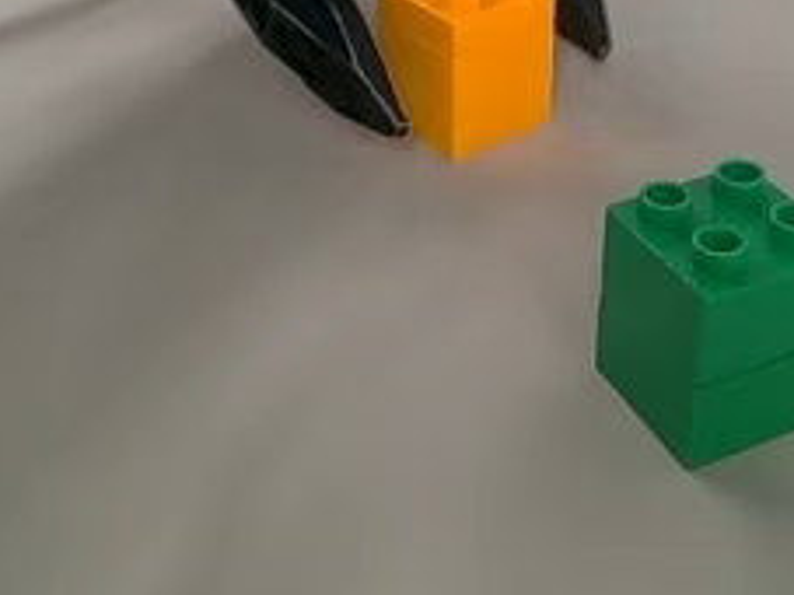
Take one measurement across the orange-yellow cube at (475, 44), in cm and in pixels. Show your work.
Physical size ≈ 4.1 cm
Edges: (392, 72), (555, 18)
Size in the image = sqrt((555 - 392)^2 + (72 - 18)^2) = 172 px
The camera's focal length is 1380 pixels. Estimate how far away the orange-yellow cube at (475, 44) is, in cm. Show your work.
Distance from the camera = focal length * physical size / size in the image = 1380 * 4.1 / 172 = 32.9 cm
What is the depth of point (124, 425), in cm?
25.9
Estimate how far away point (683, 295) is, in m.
0.23
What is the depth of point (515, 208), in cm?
31.2
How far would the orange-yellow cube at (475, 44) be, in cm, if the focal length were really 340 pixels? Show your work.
Distance from the camera = focal length * physical size / size in the image = 340 * 4.1 / 172 = 8.1 cm
